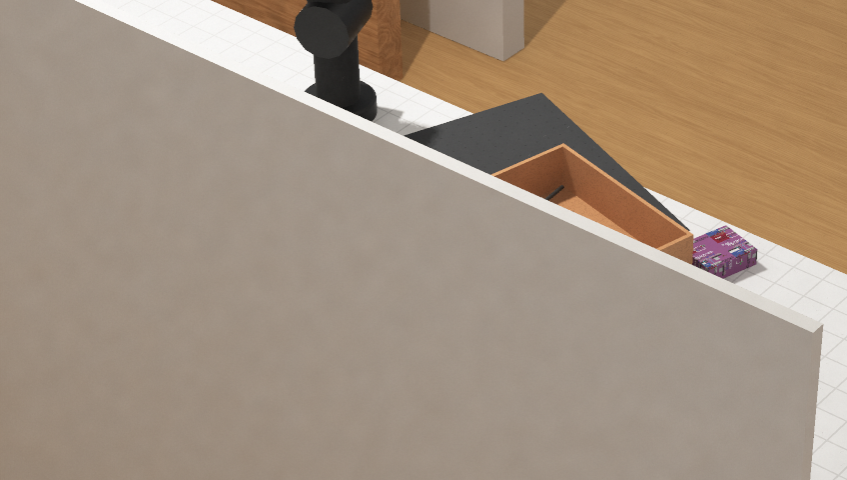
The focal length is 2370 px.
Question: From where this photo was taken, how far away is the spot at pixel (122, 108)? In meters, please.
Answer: The spot at pixel (122, 108) sits 3.18 m from the camera.

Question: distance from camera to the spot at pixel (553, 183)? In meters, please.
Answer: The distance between the lens and the spot at pixel (553, 183) is 3.61 m.

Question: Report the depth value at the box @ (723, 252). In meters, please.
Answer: The distance from the camera to the box @ (723, 252) is 3.43 m.

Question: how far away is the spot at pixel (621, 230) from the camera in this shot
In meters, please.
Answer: In camera coordinates, the spot at pixel (621, 230) has a depth of 3.53 m.

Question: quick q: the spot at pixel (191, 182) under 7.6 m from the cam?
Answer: yep

